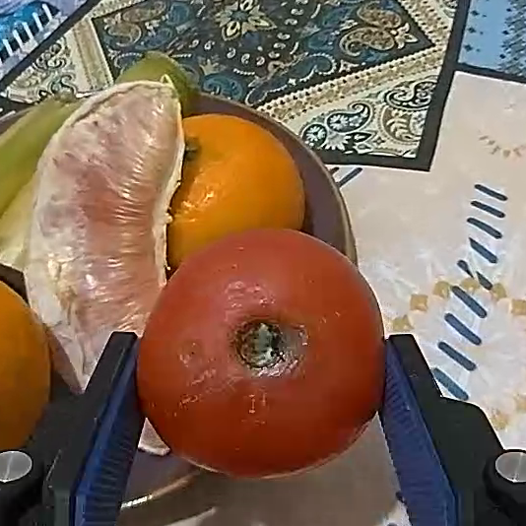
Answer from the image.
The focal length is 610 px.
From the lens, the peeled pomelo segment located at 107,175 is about 17 cm away.
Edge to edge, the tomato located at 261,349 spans 4 cm.
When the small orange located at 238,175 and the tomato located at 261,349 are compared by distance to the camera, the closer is the tomato.
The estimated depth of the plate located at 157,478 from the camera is 15 cm.
